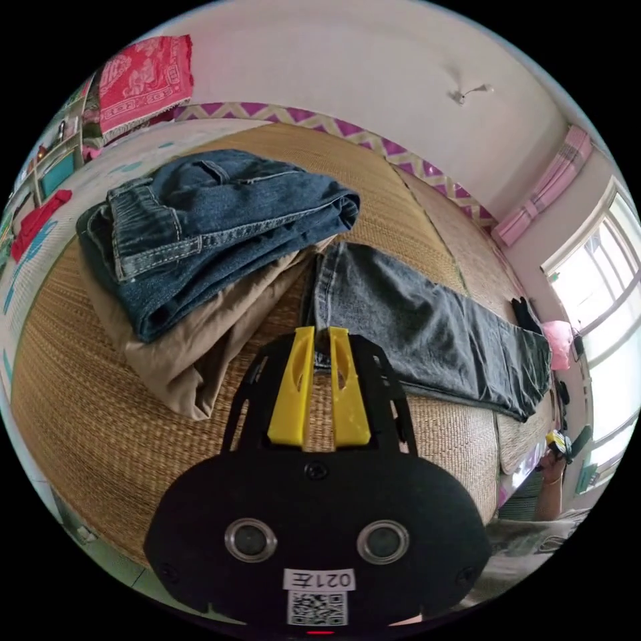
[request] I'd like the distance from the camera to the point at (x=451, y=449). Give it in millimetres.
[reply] 231 mm
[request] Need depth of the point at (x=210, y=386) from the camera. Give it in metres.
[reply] 0.168 m
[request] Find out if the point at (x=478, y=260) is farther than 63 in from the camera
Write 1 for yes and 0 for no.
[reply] 0
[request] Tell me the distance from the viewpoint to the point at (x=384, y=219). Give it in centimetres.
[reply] 48.3 cm
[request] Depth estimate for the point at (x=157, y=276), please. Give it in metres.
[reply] 0.121 m
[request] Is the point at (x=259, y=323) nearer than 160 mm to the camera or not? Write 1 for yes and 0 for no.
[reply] 0
